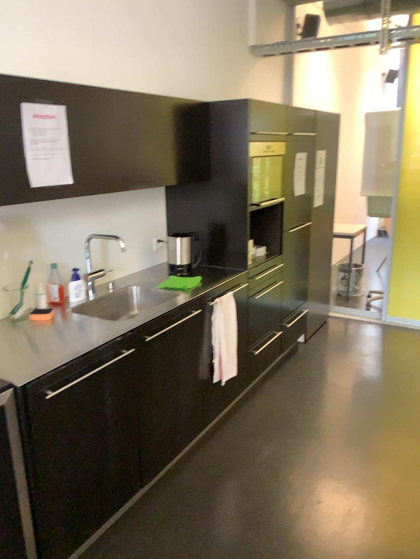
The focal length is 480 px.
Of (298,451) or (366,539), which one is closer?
(366,539)

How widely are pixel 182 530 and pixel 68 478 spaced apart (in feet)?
2.04

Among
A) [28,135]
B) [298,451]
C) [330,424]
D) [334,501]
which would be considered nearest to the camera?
[28,135]

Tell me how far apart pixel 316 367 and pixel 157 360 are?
1.79m

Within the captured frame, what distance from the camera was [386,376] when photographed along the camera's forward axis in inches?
137

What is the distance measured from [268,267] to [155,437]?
4.84 ft

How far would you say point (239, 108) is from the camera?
8.95 feet

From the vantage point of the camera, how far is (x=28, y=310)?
2229mm

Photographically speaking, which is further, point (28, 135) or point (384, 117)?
point (384, 117)

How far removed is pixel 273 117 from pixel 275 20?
1.73 metres

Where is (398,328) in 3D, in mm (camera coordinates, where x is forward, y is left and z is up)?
(4417, -1721, -451)

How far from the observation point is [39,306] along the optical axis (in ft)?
7.46

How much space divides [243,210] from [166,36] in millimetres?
1195

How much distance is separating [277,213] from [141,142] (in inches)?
51.1

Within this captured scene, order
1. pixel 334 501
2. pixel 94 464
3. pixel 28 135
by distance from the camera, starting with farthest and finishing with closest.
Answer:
pixel 334 501 > pixel 94 464 > pixel 28 135

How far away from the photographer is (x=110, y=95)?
6.91ft

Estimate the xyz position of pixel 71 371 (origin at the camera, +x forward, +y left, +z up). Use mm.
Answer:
(1718, 495, -330)

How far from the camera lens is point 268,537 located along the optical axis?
2062 mm

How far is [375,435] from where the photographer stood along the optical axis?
277 cm

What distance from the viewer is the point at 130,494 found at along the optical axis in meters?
2.20

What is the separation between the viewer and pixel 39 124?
5.88ft

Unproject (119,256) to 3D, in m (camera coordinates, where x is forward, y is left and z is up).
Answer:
(2.86, 0.54, 0.14)

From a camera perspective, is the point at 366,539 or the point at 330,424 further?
the point at 330,424
